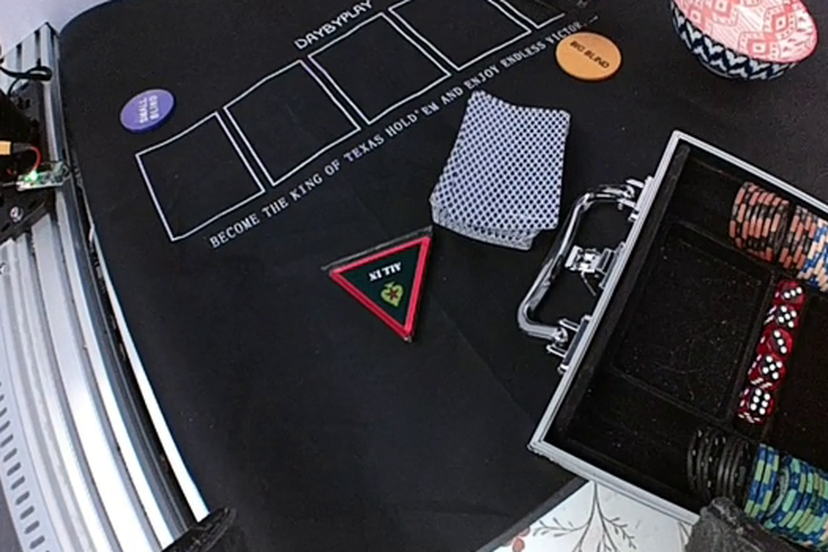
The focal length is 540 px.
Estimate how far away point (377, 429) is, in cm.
27.2
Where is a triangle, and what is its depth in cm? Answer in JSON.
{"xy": [385, 276], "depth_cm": 30.6}
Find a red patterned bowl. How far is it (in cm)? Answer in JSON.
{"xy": [746, 26], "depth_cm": 36.3}
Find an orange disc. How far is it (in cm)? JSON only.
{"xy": [589, 55], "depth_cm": 37.1}
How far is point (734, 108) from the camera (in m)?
0.349
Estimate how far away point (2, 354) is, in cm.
29.9
